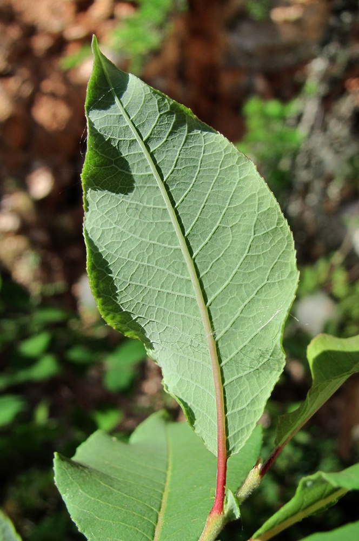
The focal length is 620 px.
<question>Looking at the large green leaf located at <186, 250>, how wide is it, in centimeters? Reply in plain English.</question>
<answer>Close to 3.6 centimeters.</answer>
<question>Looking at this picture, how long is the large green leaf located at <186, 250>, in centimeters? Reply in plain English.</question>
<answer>Maybe 7.4 centimeters.</answer>
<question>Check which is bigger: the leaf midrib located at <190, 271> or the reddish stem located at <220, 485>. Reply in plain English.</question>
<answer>The bigger one is the leaf midrib.</answer>
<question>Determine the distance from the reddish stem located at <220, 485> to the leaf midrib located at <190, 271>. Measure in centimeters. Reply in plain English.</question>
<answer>I get 3.7 centimeters.</answer>
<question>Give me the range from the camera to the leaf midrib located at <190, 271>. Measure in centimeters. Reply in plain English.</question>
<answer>That's 11.0 centimeters.</answer>
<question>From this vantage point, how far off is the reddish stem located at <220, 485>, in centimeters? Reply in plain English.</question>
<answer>I'd estimate 10.8 centimeters.</answer>
